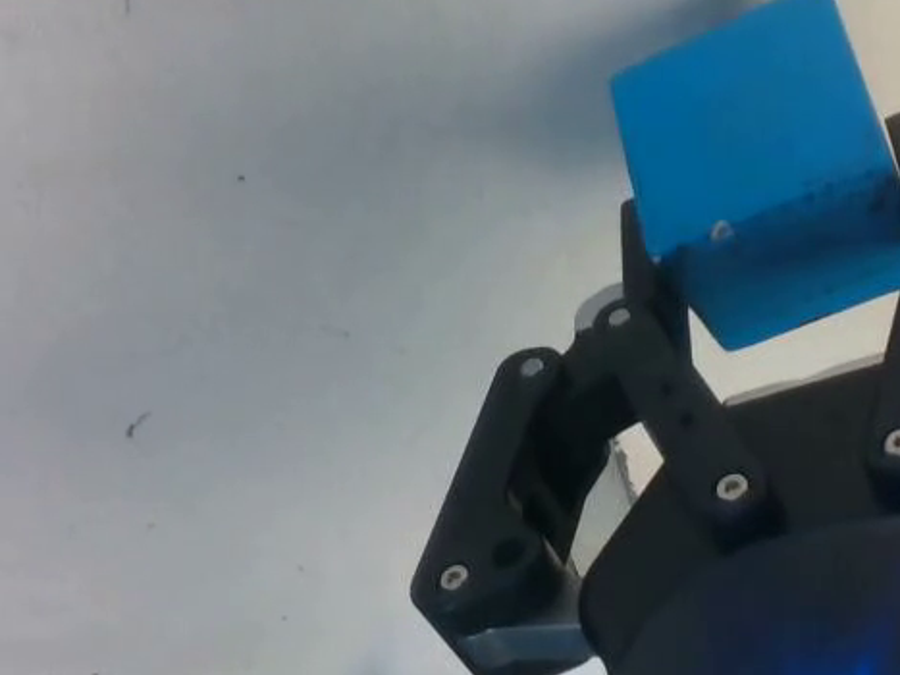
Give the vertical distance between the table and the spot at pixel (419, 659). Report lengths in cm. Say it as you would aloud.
zero centimetres
